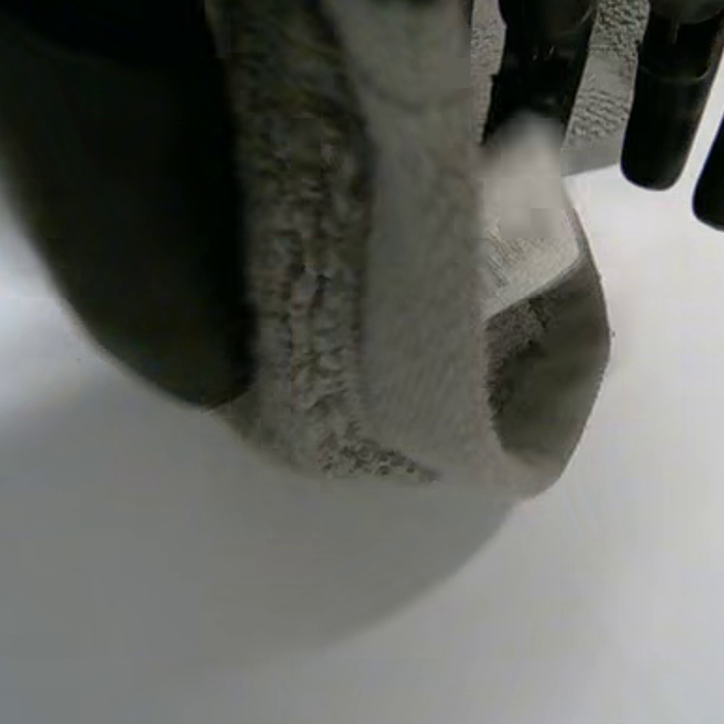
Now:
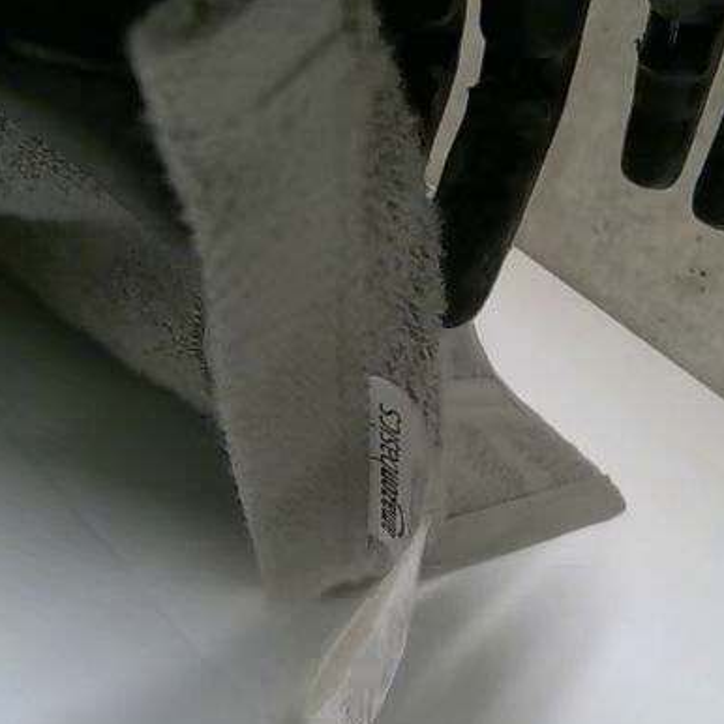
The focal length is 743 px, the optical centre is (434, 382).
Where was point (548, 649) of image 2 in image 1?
[673, 352]
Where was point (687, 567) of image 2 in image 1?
out of view
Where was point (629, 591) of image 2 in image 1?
out of view
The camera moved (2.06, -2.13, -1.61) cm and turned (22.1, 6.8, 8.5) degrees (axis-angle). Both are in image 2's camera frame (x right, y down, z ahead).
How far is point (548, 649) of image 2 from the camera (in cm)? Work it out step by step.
In image 1: (673, 352)
Lens distortion: small
With the camera's turn undone = (673, 352) rotated by (-22.1, -6.8, -8.5) degrees = (602, 614)
Parallax in x = 602 - 548 = 54 px
Pixels from centre = 602 - 434 = 168 px
Depth = (focal length × move right - pixels from centre × move ahead) / parallax = (743 × 2.06 - 168 × (-1.61)) / 54 = (1530.58 - (-270.48)) / 54 = 1801.06 / 54 = 33.4 cm
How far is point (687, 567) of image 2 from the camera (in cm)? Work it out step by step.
In image 1: out of view, so can't triangulate
Depth ≈ 42.1 cm
